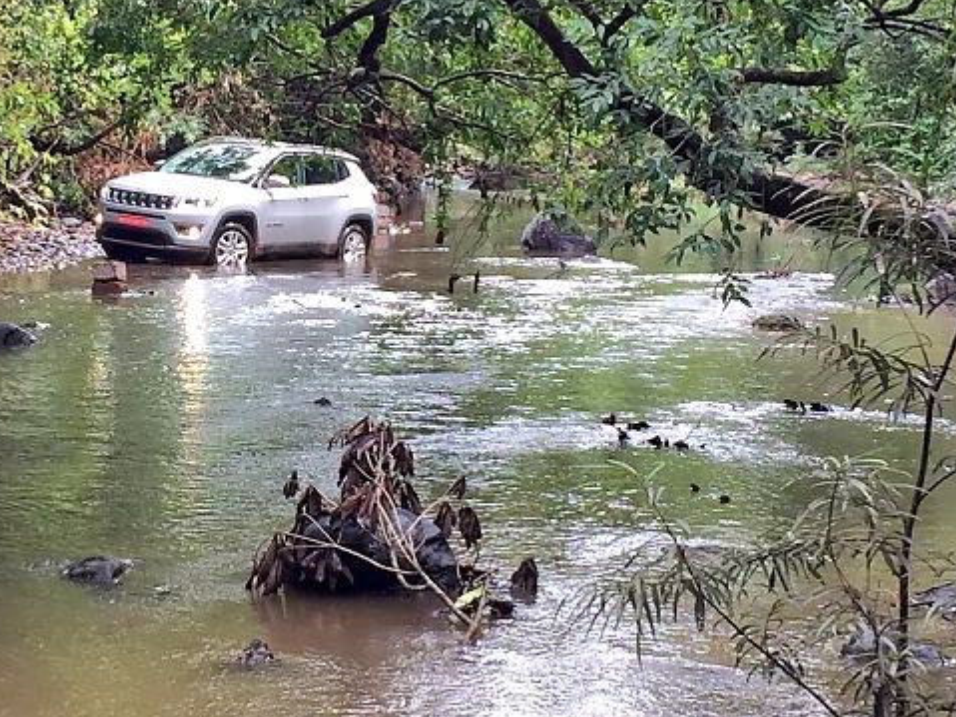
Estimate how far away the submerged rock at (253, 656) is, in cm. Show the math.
Edge pixels: (230, 658), (277, 658)
Real span: about 18.6 cm
Span in the image = 277 - 230 = 47 px
Focal length: about 1520 px
Distance = focal length * real span / span in the image = 1520 * 18.6 / 47 = 601.5 cm
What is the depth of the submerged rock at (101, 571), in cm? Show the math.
Edge pixels: (63, 565), (126, 575)
Real span: about 28.8 cm
Span in the image = sqrt((126 - 63)^2 + (575 - 565)^2) = 64 px
Distance = focal length * real span / span in the image = 1520 * 28.8 / 64 = 684.0 cm
